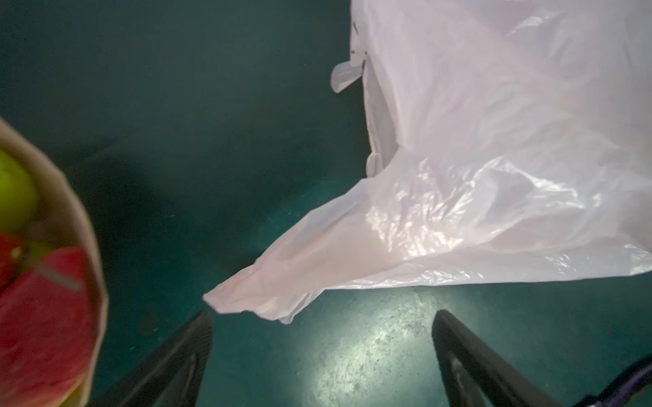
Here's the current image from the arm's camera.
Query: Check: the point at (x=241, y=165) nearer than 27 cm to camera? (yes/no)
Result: yes
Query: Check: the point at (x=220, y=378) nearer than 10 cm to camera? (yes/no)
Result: no
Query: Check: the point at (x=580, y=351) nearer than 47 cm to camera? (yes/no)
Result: yes
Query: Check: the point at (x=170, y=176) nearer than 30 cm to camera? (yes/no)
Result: yes
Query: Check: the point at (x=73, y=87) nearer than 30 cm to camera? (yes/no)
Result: yes
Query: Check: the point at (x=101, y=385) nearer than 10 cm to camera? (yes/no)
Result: no
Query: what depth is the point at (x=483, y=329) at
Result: 22.1 cm
